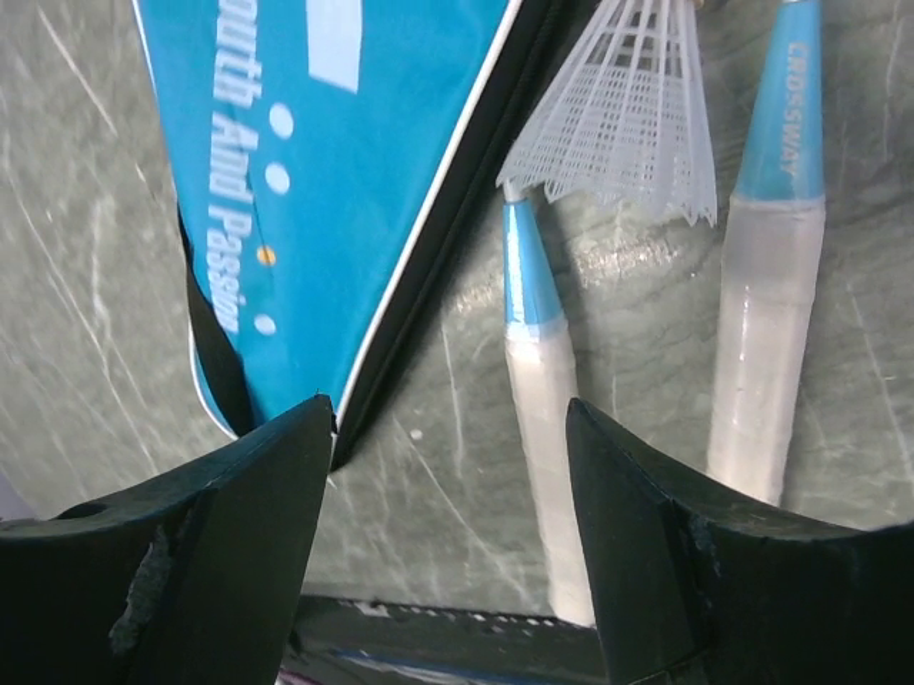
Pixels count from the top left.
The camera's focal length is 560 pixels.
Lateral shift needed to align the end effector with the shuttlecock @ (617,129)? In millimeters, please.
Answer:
It comes to 43 mm to the right.
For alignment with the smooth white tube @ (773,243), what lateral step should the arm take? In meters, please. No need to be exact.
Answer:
Roughly 0.09 m to the right for the smooth white tube @ (773,243).
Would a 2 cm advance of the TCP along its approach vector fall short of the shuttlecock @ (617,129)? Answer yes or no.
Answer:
yes
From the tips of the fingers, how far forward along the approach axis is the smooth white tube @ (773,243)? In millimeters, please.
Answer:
41 mm.
